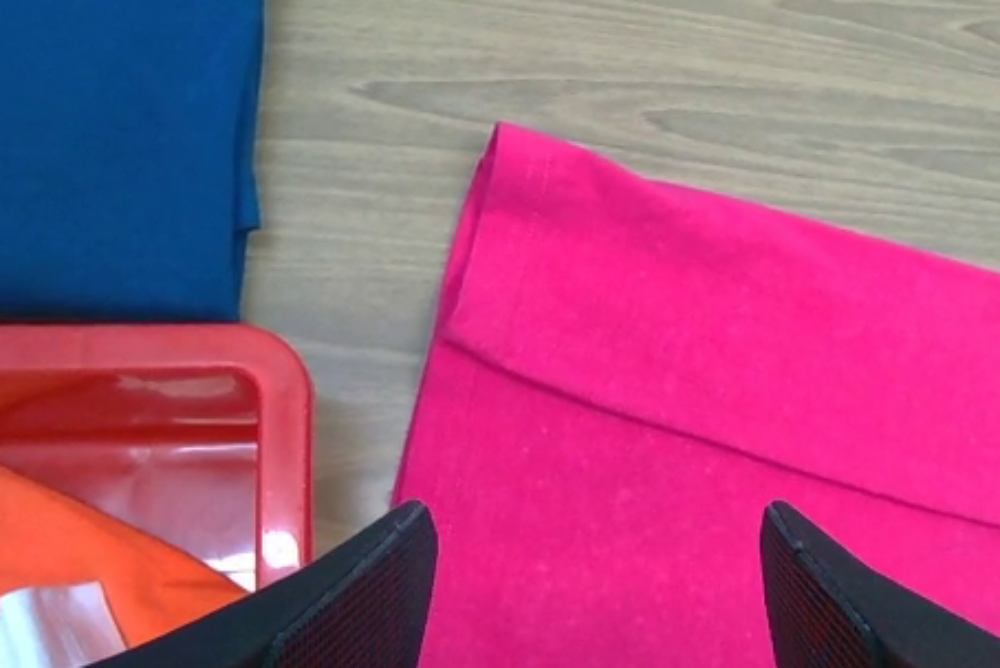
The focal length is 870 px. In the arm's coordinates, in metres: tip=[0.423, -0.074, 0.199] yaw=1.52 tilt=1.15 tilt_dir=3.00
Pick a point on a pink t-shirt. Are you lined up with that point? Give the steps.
Pink t-shirt: pixel (659, 360)
Where the gripper would land if lowered straight down: (511, 591)
Offset right in the picture ≈ 0.054 m
Offset up in the picture ≈ 0.091 m
Picture right, in the arm's axes = (cos(yaw), sin(yaw)) = (cos(1.52), sin(1.52)) = (0.051, 0.999)
Picture up, in the arm's axes = (-sin(yaw), cos(yaw)) = (-0.999, 0.051)
Move = offset right · picture right + offset up · picture up = 0.054 · (0.051, 0.999) + 0.091 · (-0.999, 0.051) = (-0.088, 0.059) m
Goal = tip + move = (0.423, -0.074) + (-0.088, 0.059) = (0.335, -0.015) m
Distance to move = √((-0.088)² + 0.059²) = 0.106 m
Lined up (within 0.02 m)? 0.106 ≥ 0.02, so no
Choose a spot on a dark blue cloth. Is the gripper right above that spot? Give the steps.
Dark blue cloth: pixel (91, 1)
Where the gripper would land if lowered straight down: (511, 591)
Offset right in the picture ≈ -0.160 m
Offset up in the picture ≈ 0.202 m
Picture right, in the arm's axes = (cos(yaw), sin(yaw)) = (cos(1.52), sin(1.52)) = (0.051, 0.999)
Picture up, in the arm's axes = (-sin(yaw), cos(yaw)) = (-0.999, 0.051)
Move = offset right · picture right + offset up · picture up = -0.160 · (0.051, 0.999) + 0.202 · (-0.999, 0.051) = (-0.210, -0.150) m
Goal = tip + move = (0.423, -0.074) + (-0.210, -0.150) = (0.213, -0.224) m
Distance to move = √((-0.210)² + (-0.150)²) = 0.258 m
Lined up (within 0.02 m)? 0.258 ≥ 0.02, so no
